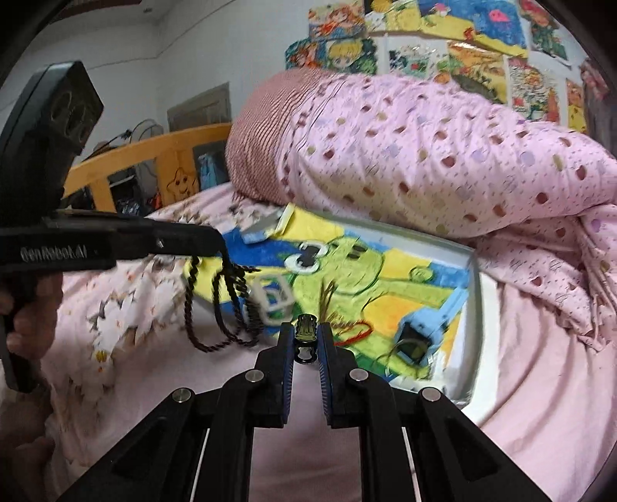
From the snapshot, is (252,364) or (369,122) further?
(369,122)

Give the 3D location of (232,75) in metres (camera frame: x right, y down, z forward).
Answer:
(-0.457, -1.238, 1.083)

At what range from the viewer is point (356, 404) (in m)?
0.068

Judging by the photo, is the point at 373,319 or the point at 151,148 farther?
the point at 151,148

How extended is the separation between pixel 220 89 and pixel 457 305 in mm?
1734

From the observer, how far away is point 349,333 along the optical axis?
9.29 inches

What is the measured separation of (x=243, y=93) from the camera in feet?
3.695

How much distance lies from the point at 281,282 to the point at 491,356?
10.11 inches

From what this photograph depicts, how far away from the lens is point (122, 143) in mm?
1357

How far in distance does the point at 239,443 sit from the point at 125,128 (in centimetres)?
239.0

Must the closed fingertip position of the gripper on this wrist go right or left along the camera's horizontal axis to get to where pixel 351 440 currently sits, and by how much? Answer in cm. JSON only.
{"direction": "right", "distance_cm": 3.5}

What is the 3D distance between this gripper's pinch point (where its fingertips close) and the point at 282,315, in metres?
0.128

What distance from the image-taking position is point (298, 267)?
1.117 ft

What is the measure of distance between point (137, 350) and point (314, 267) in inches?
10.14

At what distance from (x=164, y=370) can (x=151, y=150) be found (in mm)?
527

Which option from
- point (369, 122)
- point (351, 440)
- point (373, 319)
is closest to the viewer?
point (351, 440)

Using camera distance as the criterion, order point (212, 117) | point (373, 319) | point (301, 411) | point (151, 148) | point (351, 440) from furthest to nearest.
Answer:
point (212, 117) → point (151, 148) → point (373, 319) → point (301, 411) → point (351, 440)

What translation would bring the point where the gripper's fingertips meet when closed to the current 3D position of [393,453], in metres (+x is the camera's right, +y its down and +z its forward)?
(0.022, 0.010, -0.086)

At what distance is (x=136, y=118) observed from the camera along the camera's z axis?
1393 millimetres

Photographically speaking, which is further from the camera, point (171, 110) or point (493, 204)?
point (171, 110)

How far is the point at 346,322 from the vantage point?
249 millimetres

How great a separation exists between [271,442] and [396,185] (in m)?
0.328

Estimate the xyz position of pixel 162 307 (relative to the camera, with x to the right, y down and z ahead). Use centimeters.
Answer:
(-19.1, 5.1, 27.5)

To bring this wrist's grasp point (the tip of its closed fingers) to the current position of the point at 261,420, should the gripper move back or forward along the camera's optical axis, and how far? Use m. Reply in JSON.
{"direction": "back", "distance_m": 0.064}

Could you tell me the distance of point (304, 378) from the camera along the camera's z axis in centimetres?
19.9

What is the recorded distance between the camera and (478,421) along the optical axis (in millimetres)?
130

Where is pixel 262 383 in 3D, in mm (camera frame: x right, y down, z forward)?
(-14, 39, 74)
